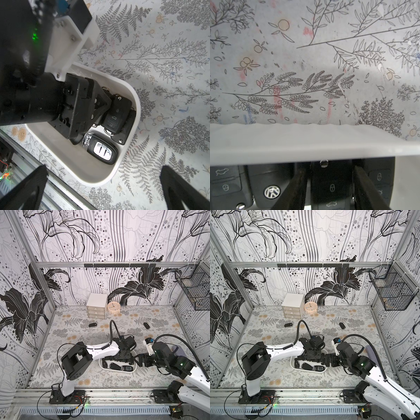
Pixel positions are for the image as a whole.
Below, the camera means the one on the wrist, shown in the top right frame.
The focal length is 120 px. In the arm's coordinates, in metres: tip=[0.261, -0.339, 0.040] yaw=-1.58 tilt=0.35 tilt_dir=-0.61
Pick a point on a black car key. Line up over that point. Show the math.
Black car key: pixel (331, 187)
Where the gripper would land: (328, 172)
Error right in the image ≈ 0.000 m
Error up in the image ≈ -0.006 m
Image right, in the arm's axes = (cos(yaw), sin(yaw)) = (cos(-1.58), sin(-1.58)) = (-0.009, -1.000)
Image up, in the arm's axes = (-sin(yaw), cos(yaw)) = (1.000, -0.009)
Move = error right × image right + error up × image up = 0.000 × (-0.009, -1.000) + (-0.006) × (1.000, -0.009) = (-0.006, 0.000) m
Goal = tip + move = (0.261, -0.339) + (-0.006, 0.000) = (0.255, -0.339) m
Length of the move = √((-0.006)² + 0.000²) = 0.006 m
Lined up to begin with (within 0.02 m)? 0.006 < 0.02, so yes
